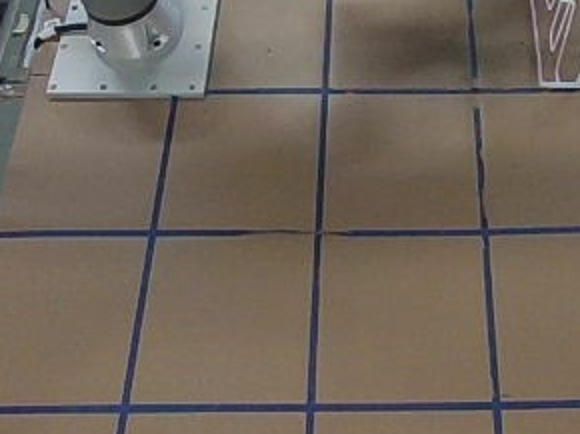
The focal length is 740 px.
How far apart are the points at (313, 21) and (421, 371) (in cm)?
60.0
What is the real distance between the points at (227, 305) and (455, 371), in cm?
32.1
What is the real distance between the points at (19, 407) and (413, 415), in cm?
50.5
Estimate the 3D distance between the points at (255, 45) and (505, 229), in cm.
51.0
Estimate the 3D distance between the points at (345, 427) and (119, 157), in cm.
52.5
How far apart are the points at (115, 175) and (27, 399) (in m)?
0.325
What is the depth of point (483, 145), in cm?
112.6
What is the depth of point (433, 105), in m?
1.166
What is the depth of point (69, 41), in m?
1.217
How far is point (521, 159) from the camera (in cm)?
111.8
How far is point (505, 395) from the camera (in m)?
0.950
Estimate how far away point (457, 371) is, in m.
0.963
